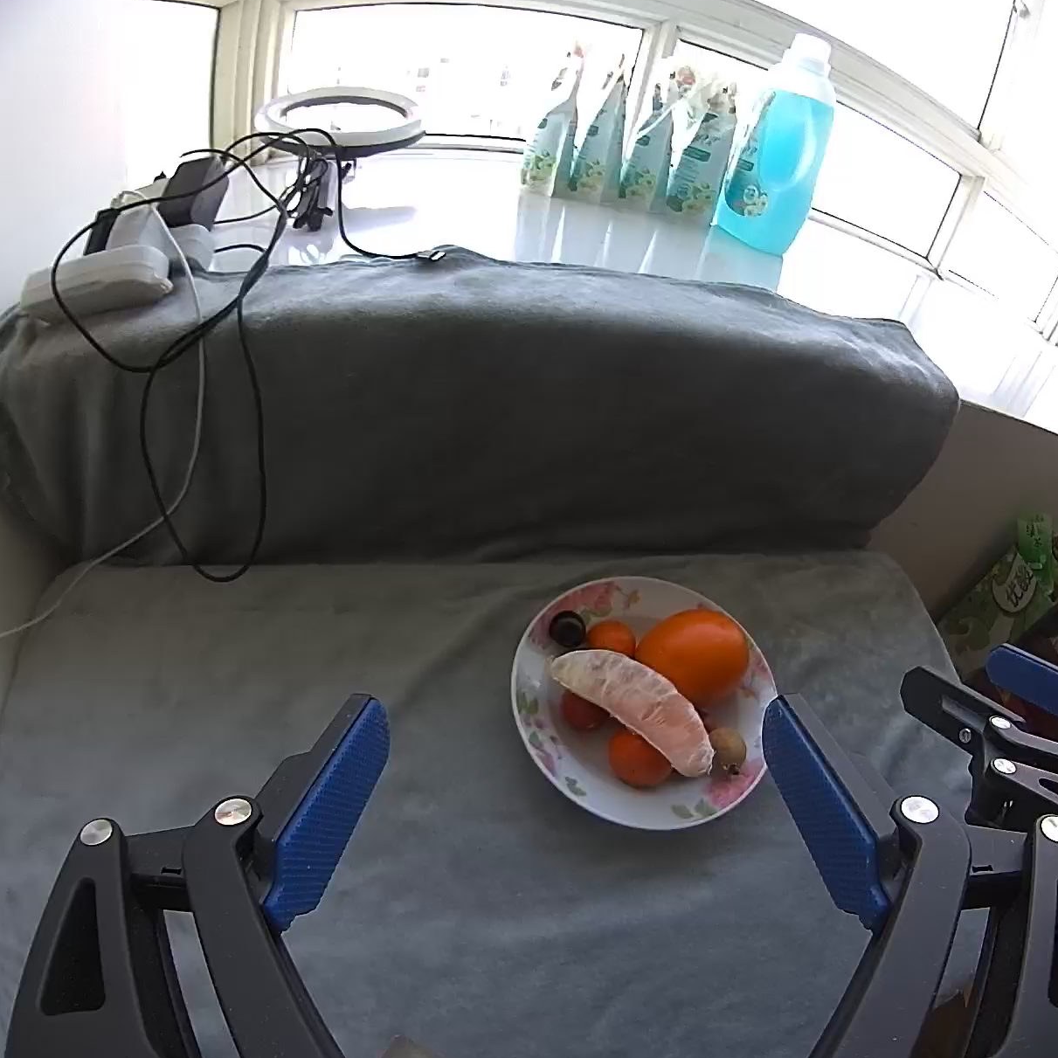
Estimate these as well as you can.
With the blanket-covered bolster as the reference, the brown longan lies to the right in the picture.
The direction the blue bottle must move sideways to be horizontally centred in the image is left.
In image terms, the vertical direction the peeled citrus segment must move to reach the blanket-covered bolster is up.
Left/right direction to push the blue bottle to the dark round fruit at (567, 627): left.
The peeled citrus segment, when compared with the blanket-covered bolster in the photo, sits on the right.
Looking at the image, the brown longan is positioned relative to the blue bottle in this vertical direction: down.
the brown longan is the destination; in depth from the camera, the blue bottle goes closer
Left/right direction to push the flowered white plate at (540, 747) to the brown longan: right.
